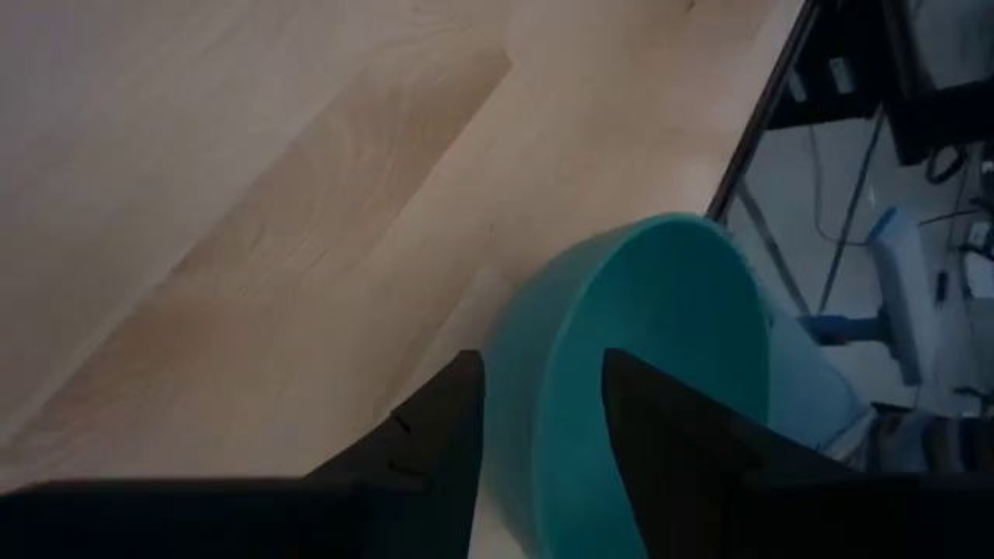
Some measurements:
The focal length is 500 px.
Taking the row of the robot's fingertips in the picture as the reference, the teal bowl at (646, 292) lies above it.
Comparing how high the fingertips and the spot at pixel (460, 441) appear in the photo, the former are higher.
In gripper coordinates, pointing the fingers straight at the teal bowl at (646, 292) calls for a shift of 6.1 centimetres to the right and 3.3 centimetres down.
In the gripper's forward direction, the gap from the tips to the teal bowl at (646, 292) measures 13.5 centimetres.
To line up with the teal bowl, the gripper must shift right.
